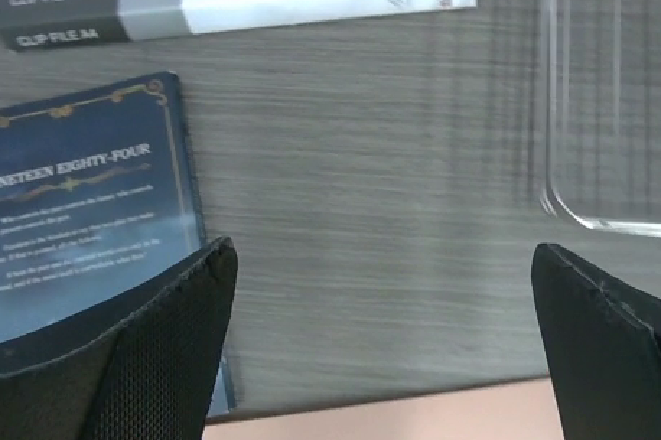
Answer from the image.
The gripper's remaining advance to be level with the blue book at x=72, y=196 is 13.2 centimetres.
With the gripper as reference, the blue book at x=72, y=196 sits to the left.
